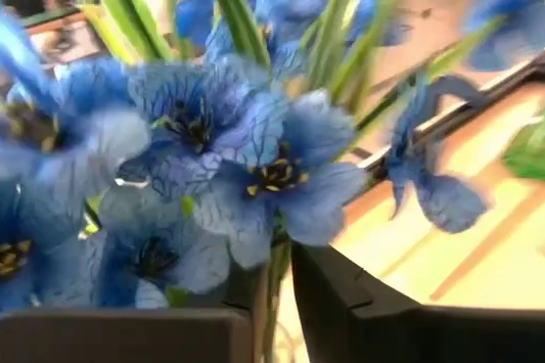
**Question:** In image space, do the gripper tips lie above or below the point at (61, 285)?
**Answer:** above

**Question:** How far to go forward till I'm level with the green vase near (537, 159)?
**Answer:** around 10.1 inches

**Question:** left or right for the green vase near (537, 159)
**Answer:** right

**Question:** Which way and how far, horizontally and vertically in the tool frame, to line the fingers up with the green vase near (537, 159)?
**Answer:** right 12.0 inches and down 1.5 inches

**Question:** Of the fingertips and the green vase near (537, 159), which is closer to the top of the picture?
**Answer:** the green vase near (537, 159)

